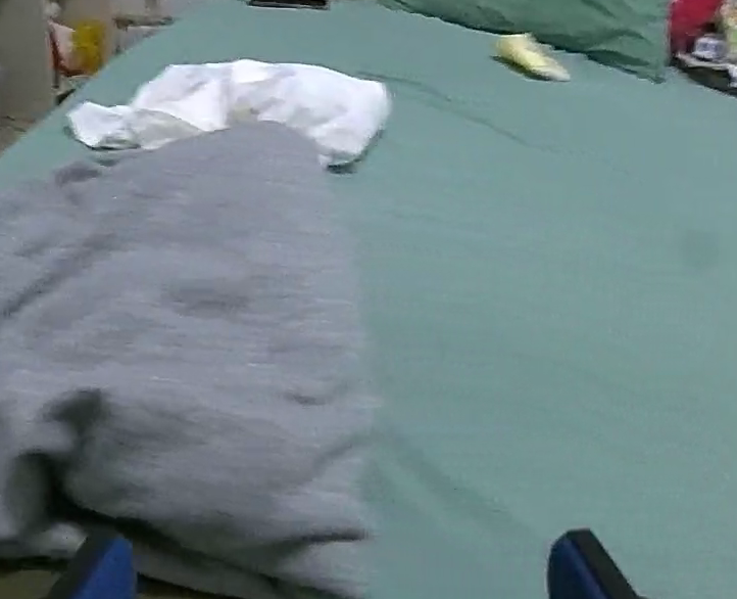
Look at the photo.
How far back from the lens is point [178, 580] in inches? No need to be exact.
8 inches.
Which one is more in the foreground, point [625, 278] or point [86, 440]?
Point [86, 440].
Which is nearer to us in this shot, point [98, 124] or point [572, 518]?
Point [572, 518].
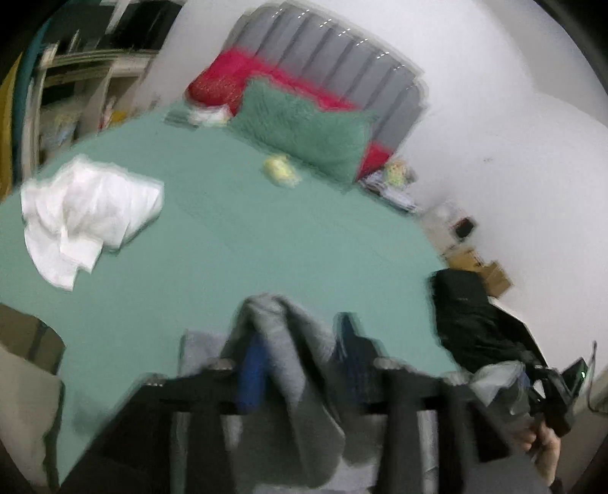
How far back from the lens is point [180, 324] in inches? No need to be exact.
10 inches.
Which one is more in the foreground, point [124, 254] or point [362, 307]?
Point [124, 254].
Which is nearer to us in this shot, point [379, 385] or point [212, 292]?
Point [379, 385].
